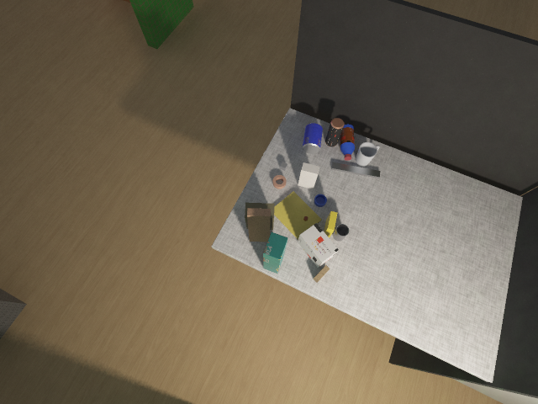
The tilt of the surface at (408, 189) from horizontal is 0 deg.
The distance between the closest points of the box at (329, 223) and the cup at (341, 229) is 1 centimeter.
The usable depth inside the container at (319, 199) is 2 centimeters.
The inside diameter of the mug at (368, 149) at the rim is 7 centimeters.
